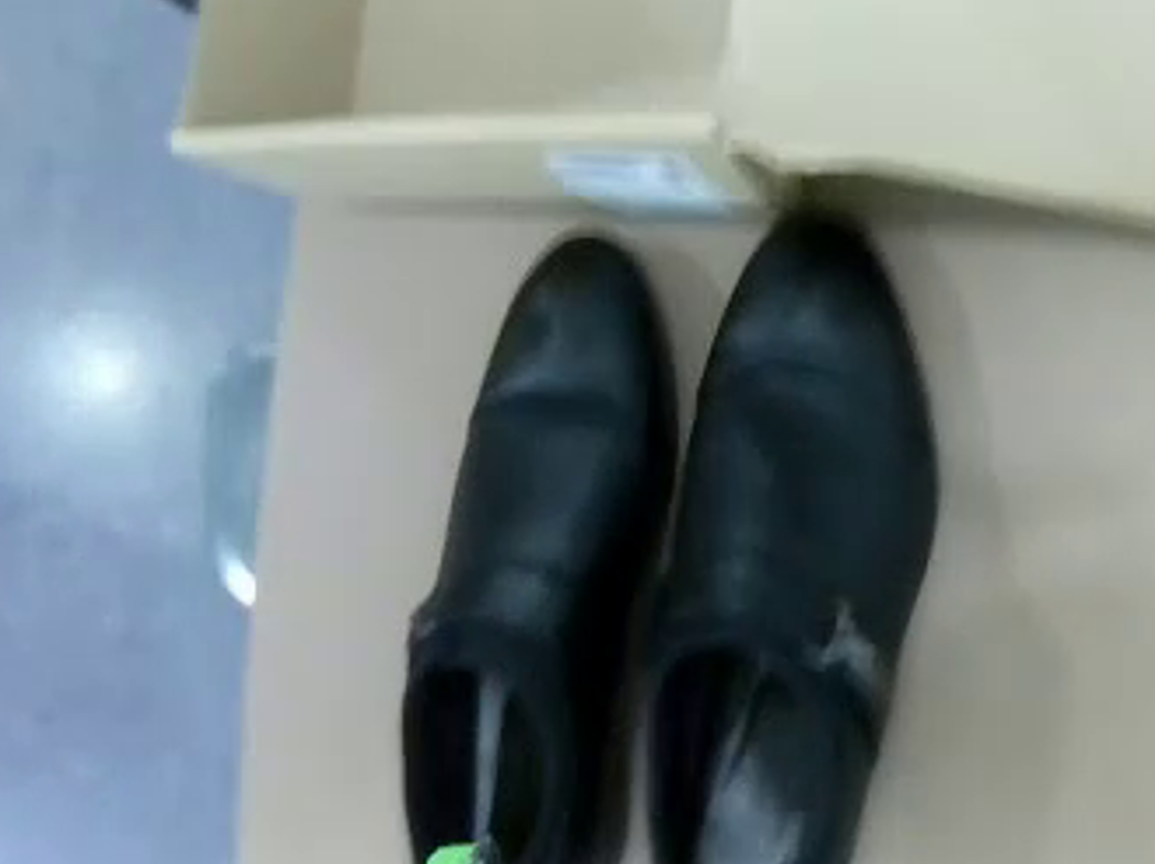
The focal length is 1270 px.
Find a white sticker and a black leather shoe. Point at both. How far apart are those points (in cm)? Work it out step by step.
White sticker: at (635, 180), depth ≈ 43.9 cm
Black leather shoe: at (806, 494), depth ≈ 43.0 cm
Gap across the image ≈ 12.5 cm
Depth gap = 43.9 - 43.0 = 0.9 cm
Straight-line distance = √(gap across the image² + depth gap²) = √(12.5² + 0.9²) = 12.5 cm
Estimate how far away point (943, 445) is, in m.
0.47
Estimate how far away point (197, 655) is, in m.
1.69
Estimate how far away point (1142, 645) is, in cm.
45.1
